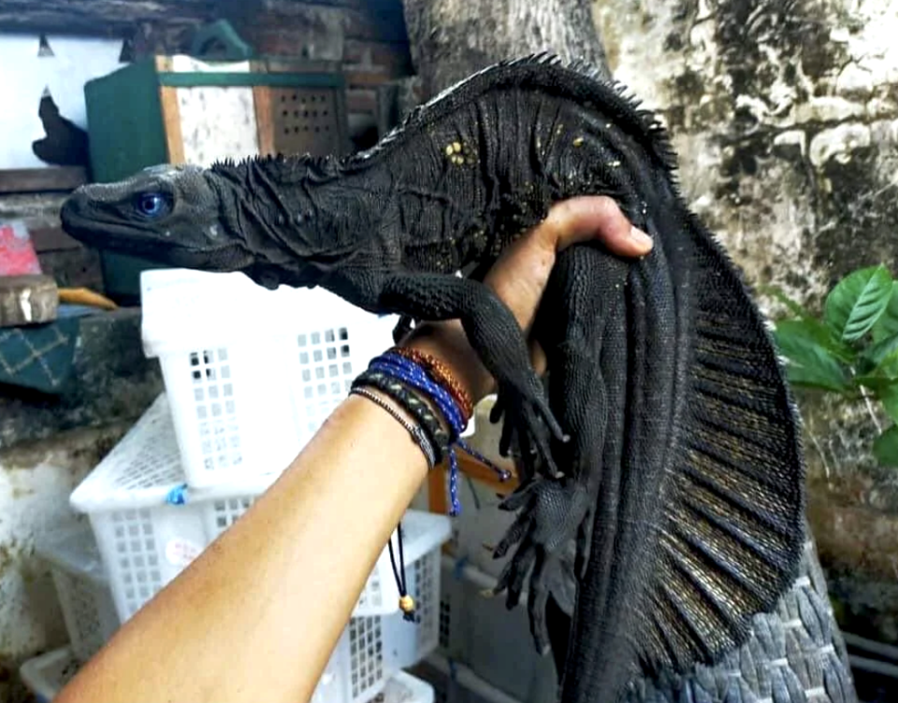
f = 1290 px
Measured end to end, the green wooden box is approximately 0.306 m.
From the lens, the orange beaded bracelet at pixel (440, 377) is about 0.767 m away.
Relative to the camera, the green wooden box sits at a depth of 1.455 m.
